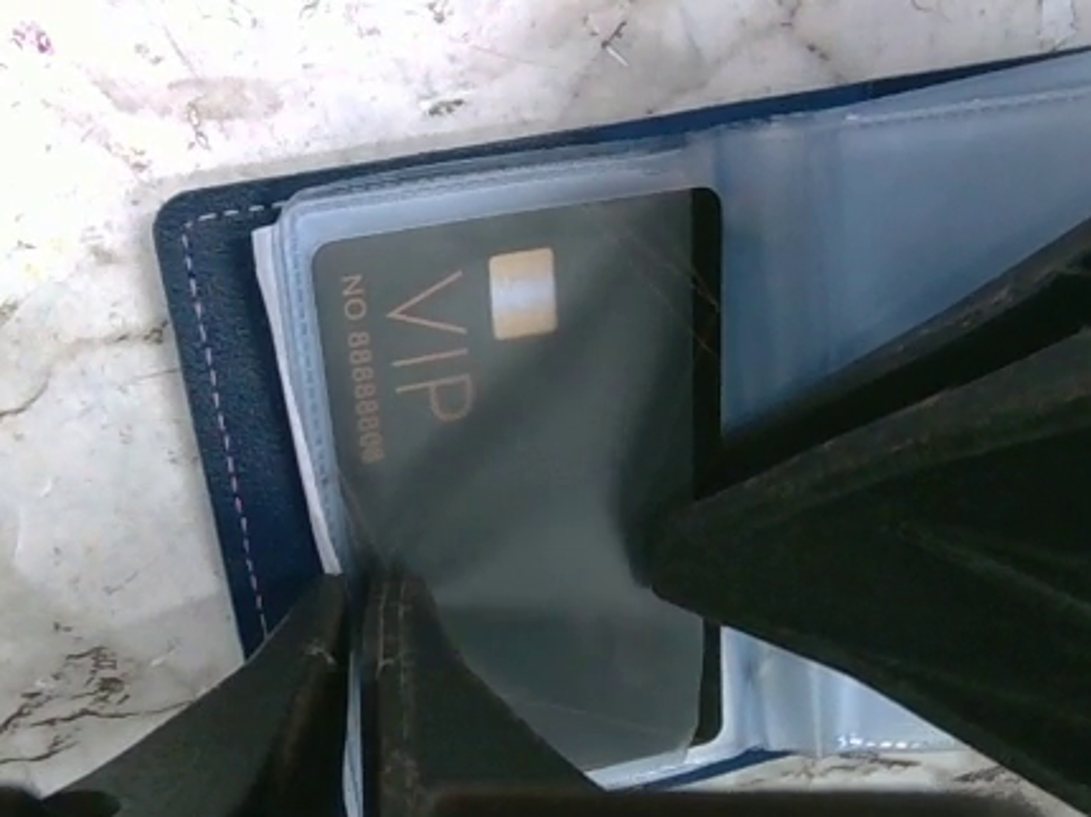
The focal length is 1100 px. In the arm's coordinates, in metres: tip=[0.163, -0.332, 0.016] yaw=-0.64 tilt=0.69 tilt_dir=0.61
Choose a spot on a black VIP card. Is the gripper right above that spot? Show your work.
Black VIP card: pixel (523, 394)
Where the gripper would land: (349, 578)
Offset right in the picture ≈ 0.021 m
Offset up in the picture ≈ 0.028 m
Picture right, in the arm's axes = (cos(yaw), sin(yaw)) = (cos(-0.64), sin(-0.64)) = (0.802, -0.597)
Picture up, in the arm's axes = (-sin(yaw), cos(yaw)) = (0.597, 0.802)
Move = offset right * picture right + offset up * picture up = 0.021 * (0.802, -0.597) + 0.028 * (0.597, 0.802) = (0.034, 0.010) m
Goal = tip + move = (0.163, -0.332) + (0.034, 0.010) = (0.197, -0.322) m
Length of the move = sqrt(0.034^2 + 0.010^2) = 0.035 m
Lined up (within 0.02 m)? 0.035 >= 0.02, so no
